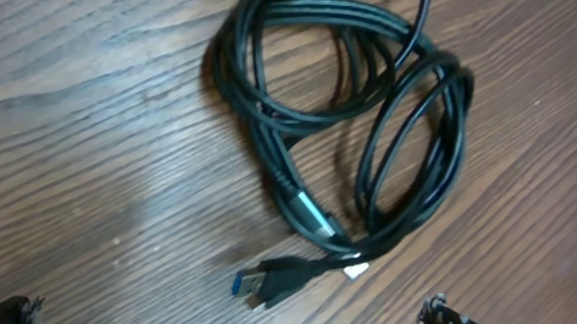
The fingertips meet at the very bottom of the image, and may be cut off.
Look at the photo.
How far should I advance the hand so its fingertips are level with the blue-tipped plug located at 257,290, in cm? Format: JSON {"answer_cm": 6.1}
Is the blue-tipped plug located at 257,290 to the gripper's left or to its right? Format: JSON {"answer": "right"}
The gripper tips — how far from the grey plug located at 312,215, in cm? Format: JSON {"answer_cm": 10.8}
